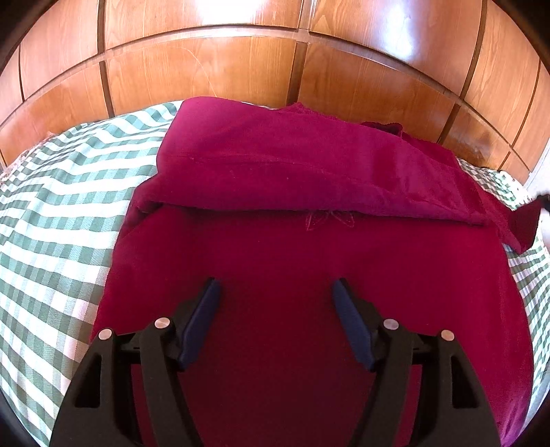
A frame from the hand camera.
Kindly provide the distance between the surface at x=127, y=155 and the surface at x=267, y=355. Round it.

Estimated: 22 centimeters.

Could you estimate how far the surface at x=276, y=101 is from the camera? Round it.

About 32 centimeters from the camera.

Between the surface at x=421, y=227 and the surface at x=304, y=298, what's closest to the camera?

The surface at x=304, y=298 is the nearer one.

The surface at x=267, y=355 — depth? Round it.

Close to 10 centimeters.

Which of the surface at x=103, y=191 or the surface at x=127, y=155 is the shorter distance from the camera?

The surface at x=103, y=191 is closer.

